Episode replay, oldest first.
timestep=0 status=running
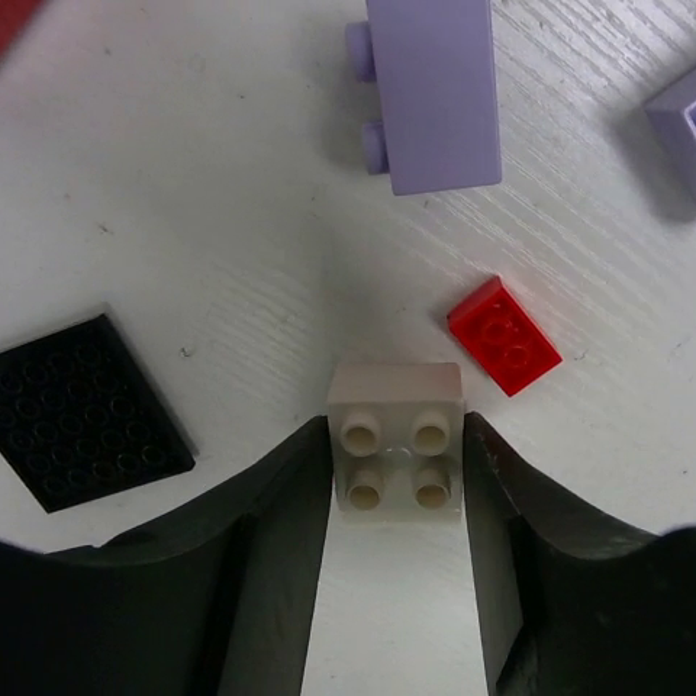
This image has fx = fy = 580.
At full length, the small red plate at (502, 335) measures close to 2.5 centimeters.
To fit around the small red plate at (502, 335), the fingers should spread 1.6 centimeters.
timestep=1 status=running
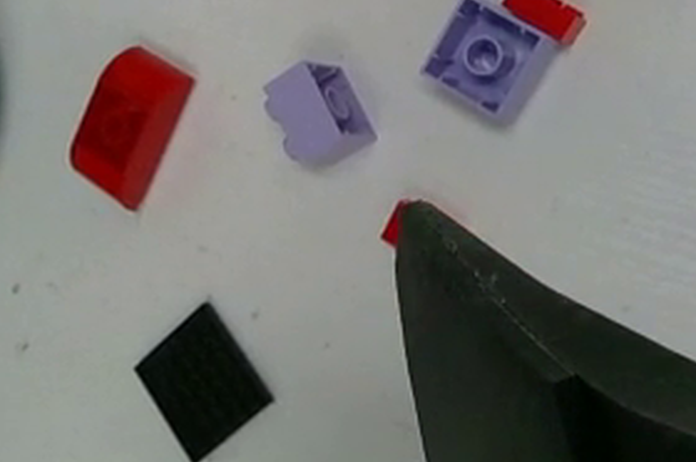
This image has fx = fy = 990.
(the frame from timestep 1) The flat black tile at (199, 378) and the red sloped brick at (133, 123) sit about 10.7 centimeters from each other.
